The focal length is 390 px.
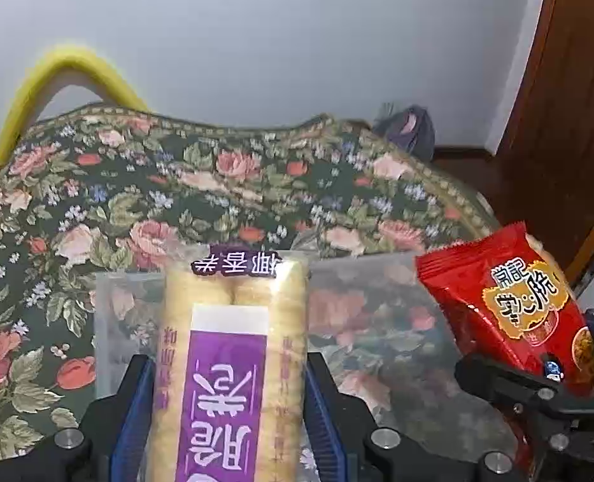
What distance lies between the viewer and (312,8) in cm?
121.2

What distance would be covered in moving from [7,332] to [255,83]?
128.3cm

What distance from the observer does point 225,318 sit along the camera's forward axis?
0.10 metres

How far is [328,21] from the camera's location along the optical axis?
4.160 feet

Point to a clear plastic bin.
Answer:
(381, 324)

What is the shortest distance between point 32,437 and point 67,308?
10.1 cm

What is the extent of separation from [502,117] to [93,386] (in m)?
2.29

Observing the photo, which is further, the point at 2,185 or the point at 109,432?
the point at 2,185

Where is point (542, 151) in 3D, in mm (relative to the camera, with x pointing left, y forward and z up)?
(-1296, 1707, 475)

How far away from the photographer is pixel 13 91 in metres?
0.93

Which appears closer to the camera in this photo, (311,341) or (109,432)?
(109,432)

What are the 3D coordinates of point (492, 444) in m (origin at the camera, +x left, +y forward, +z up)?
(-0.144, 0.223, -0.137)

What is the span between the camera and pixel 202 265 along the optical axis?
0.10m

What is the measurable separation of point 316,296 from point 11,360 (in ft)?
0.66

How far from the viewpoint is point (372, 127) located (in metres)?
1.67

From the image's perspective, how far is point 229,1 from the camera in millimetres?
1084

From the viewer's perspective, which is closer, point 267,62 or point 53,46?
point 53,46

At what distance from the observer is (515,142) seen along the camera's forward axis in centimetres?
186.6
